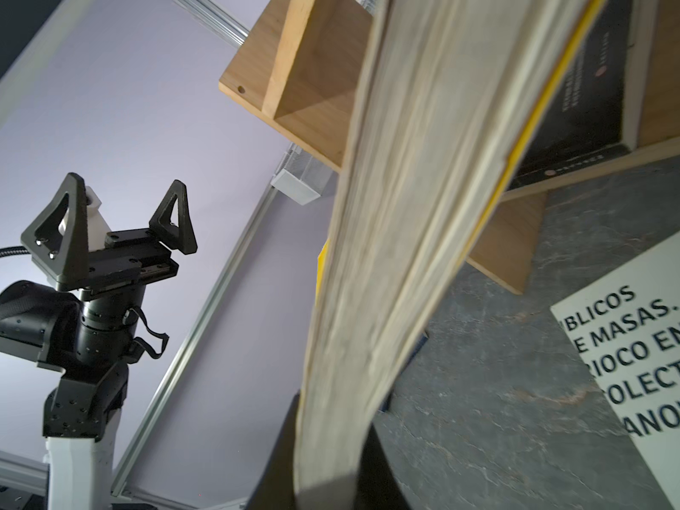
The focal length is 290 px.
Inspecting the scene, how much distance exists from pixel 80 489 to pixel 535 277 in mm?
640

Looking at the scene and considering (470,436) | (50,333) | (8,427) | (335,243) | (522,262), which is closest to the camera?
(335,243)

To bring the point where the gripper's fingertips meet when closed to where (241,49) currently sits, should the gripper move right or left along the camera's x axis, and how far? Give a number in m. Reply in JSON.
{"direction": "left", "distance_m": 0.101}

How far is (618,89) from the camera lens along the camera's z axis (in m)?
0.183

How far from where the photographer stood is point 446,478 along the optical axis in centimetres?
41.6

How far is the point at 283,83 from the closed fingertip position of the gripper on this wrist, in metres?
0.247

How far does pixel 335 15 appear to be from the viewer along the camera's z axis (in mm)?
343

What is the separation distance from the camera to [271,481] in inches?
2.43

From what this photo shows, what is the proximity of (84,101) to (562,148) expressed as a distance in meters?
0.880

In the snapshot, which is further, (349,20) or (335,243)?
(349,20)

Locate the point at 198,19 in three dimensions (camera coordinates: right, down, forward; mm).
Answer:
(-368, -573, 704)

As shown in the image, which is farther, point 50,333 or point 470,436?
point 470,436

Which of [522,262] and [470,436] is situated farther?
[522,262]

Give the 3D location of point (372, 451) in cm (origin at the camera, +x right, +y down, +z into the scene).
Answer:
(0.8, 4.4, 7.1)

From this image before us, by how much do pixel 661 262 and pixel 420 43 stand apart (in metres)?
0.376

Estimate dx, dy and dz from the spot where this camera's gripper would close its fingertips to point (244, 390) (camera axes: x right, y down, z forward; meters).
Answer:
(-0.235, 0.269, 0.616)

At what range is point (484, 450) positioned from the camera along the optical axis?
15.40 inches

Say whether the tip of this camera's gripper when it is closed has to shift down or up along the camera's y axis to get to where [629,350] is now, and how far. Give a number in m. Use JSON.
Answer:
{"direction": "down", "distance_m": 0.035}

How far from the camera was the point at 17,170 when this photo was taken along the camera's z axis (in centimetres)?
56.2

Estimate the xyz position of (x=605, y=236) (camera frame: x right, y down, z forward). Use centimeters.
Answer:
(33.5, -2.3, 38.1)

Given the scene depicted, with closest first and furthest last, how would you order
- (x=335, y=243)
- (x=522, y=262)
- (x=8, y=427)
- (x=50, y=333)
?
(x=335, y=243), (x=50, y=333), (x=522, y=262), (x=8, y=427)

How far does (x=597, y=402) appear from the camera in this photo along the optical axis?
0.318 m

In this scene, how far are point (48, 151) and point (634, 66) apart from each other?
919 millimetres

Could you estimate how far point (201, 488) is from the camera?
26.46 inches

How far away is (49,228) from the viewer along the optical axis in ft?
0.773

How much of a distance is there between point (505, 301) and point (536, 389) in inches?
4.96

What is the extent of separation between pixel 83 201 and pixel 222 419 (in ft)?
2.062
